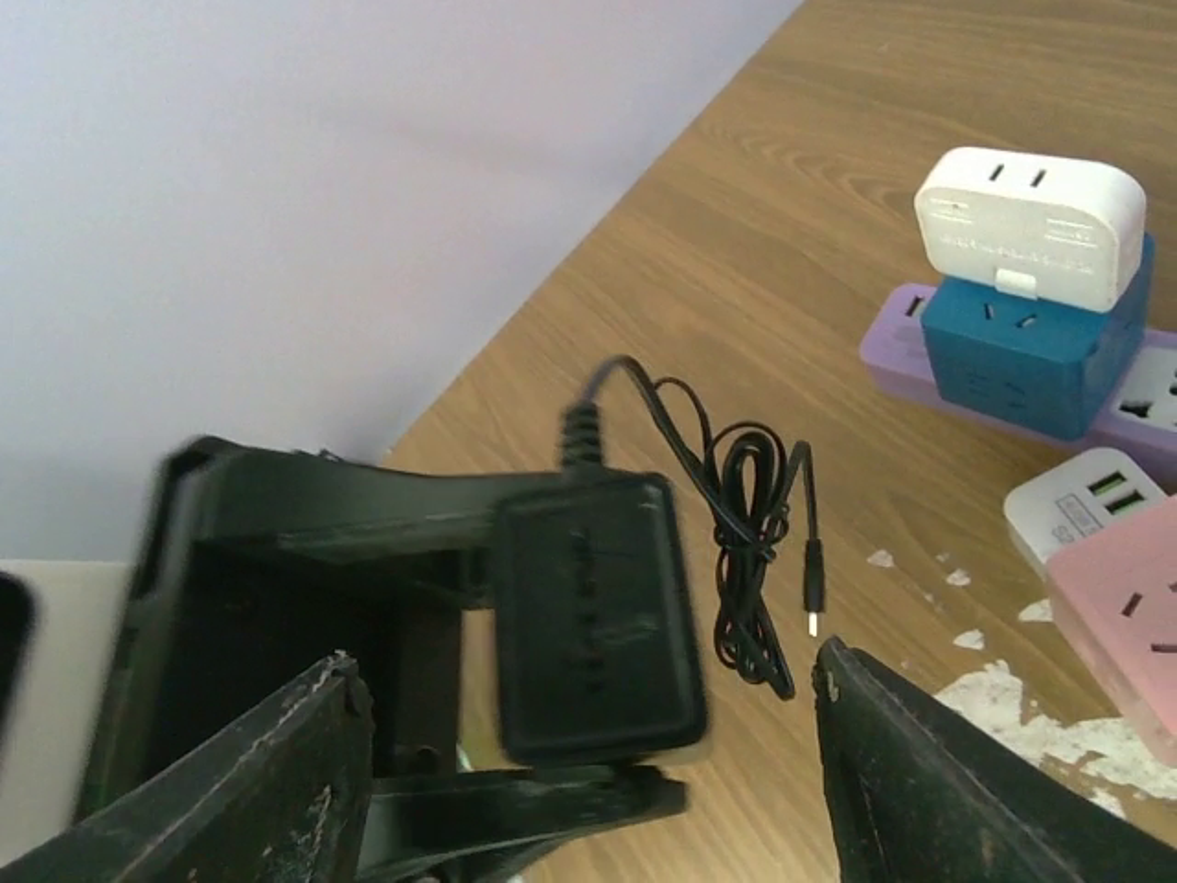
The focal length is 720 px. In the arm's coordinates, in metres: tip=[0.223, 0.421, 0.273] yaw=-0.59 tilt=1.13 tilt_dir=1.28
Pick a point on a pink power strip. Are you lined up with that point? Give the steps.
Pink power strip: pixel (1128, 600)
Spot straight below the gripper: (595, 691)
Offset right in the picture ≈ 0.078 m
Offset up in the picture ≈ 0.050 m
Picture right, in the arm's axes = (cos(yaw), sin(yaw)) = (cos(-0.59), sin(-0.59)) = (0.831, -0.556)
Picture up, in the arm's axes = (-sin(yaw), cos(yaw)) = (0.556, 0.831)
Move = offset right × picture right + offset up × picture up = 0.078 × (0.831, -0.556) + 0.050 × (0.556, 0.831) = (0.093, -0.002) m
New position = tip + move = (0.223, 0.421) + (0.093, -0.002) = (0.316, 0.419) m
Distance to move = √(0.093² + (-0.002)²) = 0.093 m
Lined up (within 0.02 m)? 0.093 ≥ 0.02, so no
